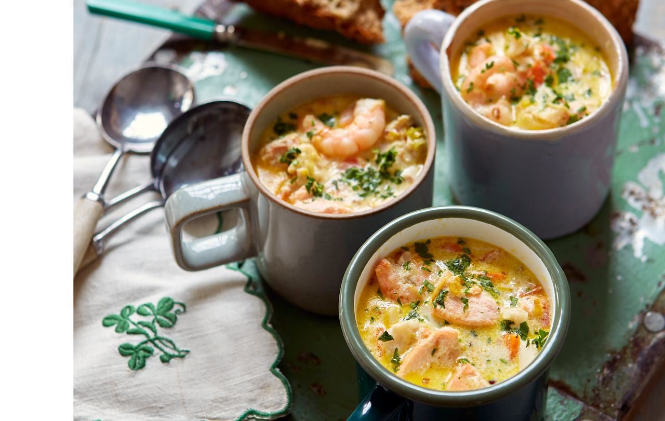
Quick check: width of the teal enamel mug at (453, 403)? Just about 8 cm.
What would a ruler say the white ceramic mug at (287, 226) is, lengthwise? My estimate is 12 cm.
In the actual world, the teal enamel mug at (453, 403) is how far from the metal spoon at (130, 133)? Estimated: 25 cm.
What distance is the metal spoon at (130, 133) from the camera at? That's 51 cm.
